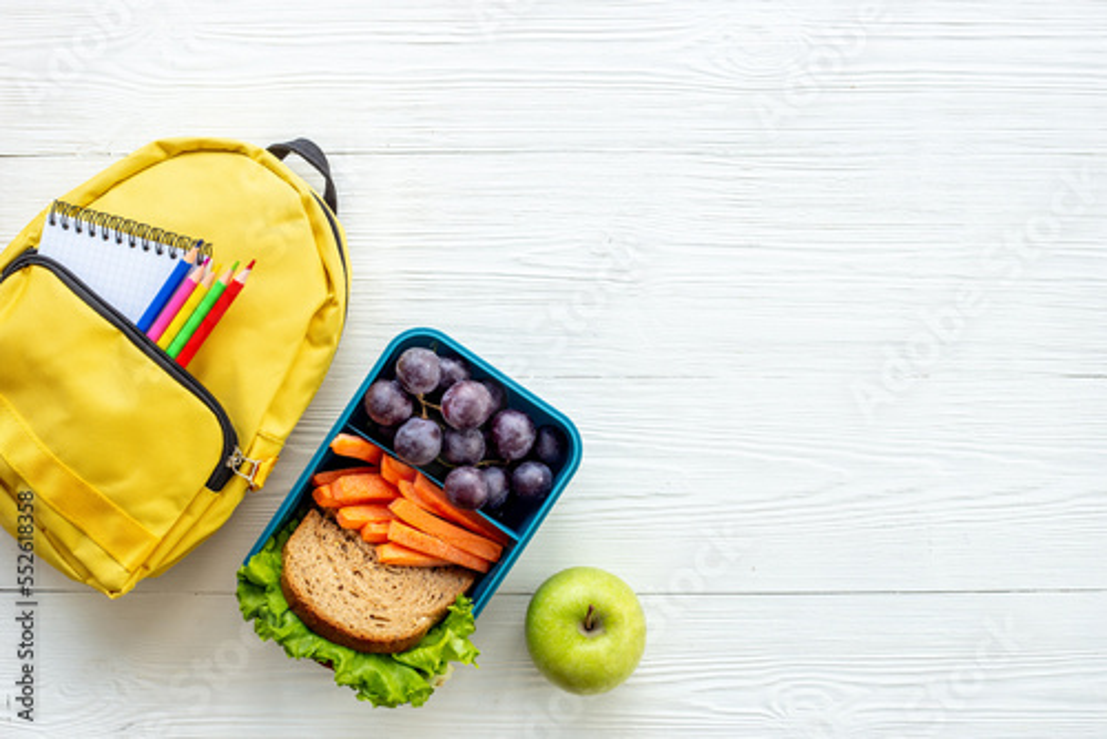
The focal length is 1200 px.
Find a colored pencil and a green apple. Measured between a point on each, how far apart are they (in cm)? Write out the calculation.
Colored pencil: pixel (213, 317), depth ≈ 75.1 cm
Green apple: pixel (585, 629), depth ≈ 80.7 cm
Difference across the image ≈ 31.2 cm
Depth difference = 80.7 - 75.1 = 5.6 cm
Distance = √(difference across the image² + depth difference²) = √(31.2² + 5.6²) = 31.7 cm
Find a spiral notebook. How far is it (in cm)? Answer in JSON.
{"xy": [114, 255], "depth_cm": 74.8}
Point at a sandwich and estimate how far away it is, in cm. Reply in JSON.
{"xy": [359, 611], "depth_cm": 75.9}
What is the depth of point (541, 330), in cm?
85.7
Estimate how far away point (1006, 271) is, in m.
0.875
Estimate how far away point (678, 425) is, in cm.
85.8
